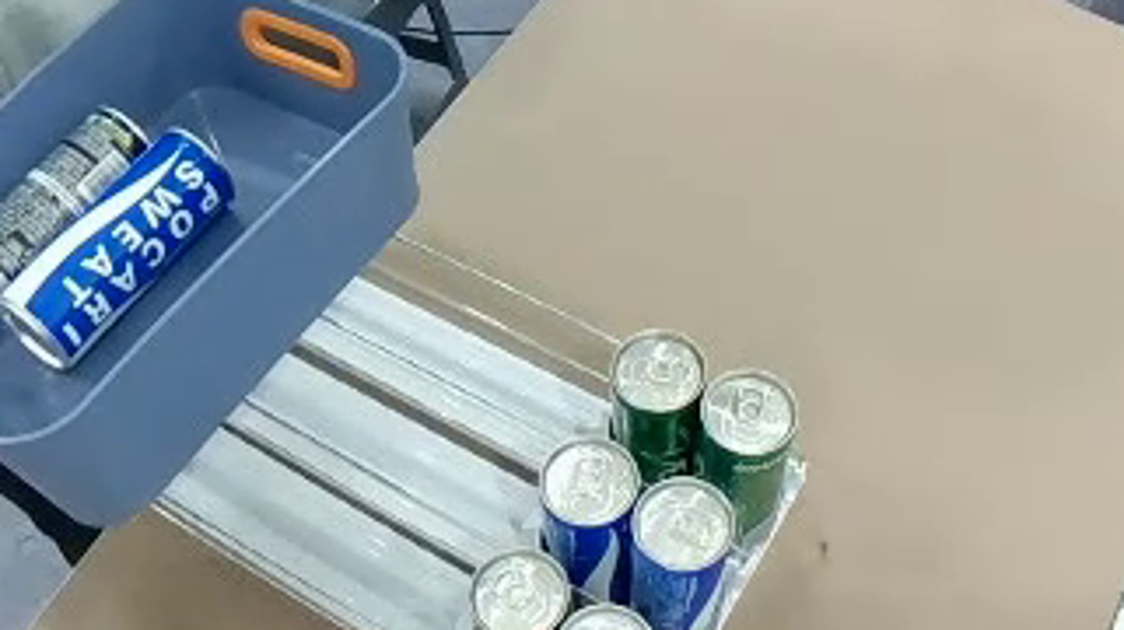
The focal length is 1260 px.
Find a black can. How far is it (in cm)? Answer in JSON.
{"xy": [50, 197], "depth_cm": 63.8}
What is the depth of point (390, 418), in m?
0.82
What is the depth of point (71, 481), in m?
0.55
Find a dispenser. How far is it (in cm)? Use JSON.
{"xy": [376, 400], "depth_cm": 83.7}
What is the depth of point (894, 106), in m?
0.94
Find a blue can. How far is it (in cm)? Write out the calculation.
Location: (117, 246)
Edge pixels: (24, 342), (212, 154)
Span in pixels = sqrt((212 - 24)**2 + (342 - 154)**2) = 266 px
Physical span ~ 13.8 cm
Depth = focal length * physical span / span in pixels = 1260 * 13.8 / 266 = 65.4 cm
